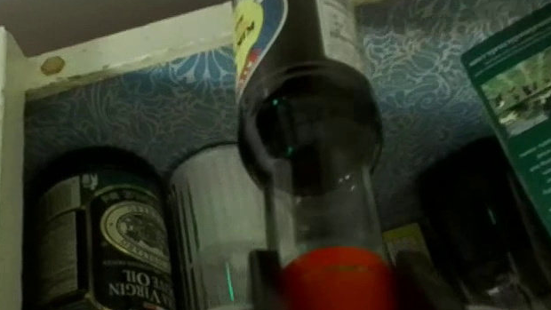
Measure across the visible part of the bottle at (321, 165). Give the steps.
Physical size ≈ 3.7 cm
Edges: (249, 172), (375, 160)
Size in pixels = √((375 − 249)² + (172 − 160)²) = 127 px
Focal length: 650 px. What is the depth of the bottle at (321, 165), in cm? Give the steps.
Distance = focal length × physical size ÷ size in pixels = 650 × 3.7 ÷ 127 = 18.9 cm
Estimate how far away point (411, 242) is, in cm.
44.9
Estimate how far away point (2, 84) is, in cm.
27.6
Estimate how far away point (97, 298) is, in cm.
28.5
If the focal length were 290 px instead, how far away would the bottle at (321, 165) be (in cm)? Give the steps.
Distance = focal length × physical size ÷ size in pixels = 290 × 3.7 ÷ 127 = 8.4 cm
